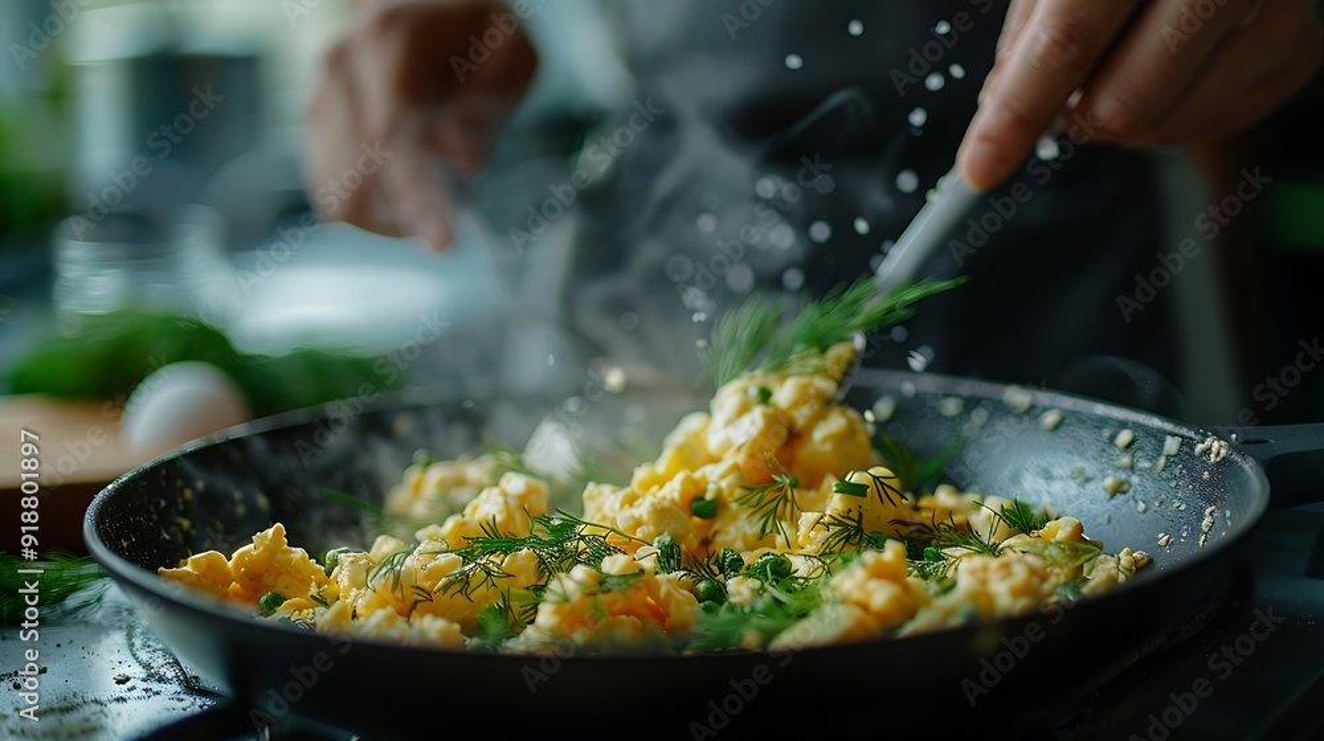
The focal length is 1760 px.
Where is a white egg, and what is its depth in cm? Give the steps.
Position in the image: (180, 408)
Opposite edges: (119, 430), (237, 387)
Apparent span = sqrt((237 - 119)**2 + (430 - 387)**2) = 126 px
Physical span ~ 4.2 cm
Depth = focal length * physical span / apparent span = 1760 * 4.2 / 126 = 58.7 cm
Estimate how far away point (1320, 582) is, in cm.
41.3
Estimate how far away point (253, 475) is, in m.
0.456
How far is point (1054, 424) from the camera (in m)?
0.457
